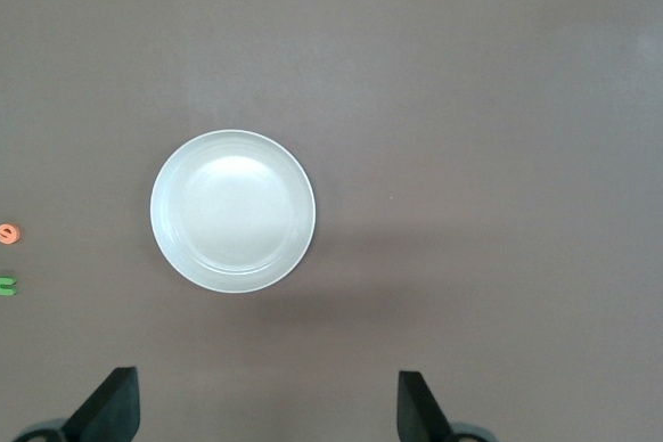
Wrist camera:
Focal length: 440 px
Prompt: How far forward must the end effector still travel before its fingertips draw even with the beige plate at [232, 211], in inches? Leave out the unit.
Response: 15.4

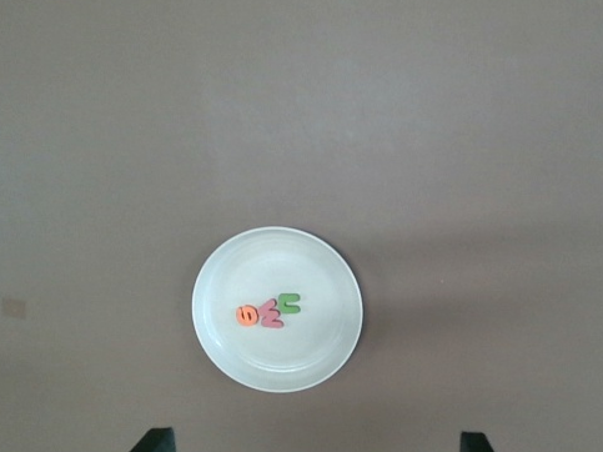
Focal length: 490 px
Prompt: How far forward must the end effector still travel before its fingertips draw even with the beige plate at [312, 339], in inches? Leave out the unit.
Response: 16.3

